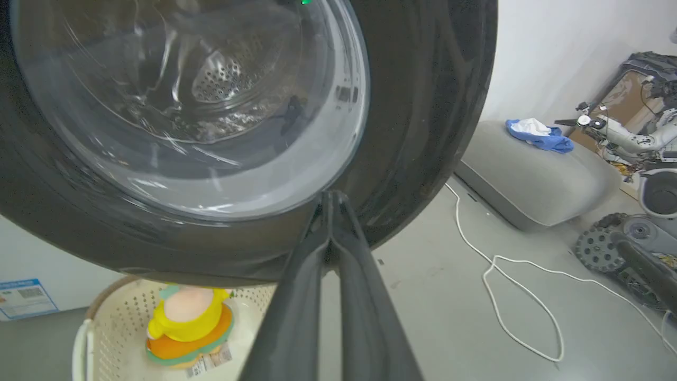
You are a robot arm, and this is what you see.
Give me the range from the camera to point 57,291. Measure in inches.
15
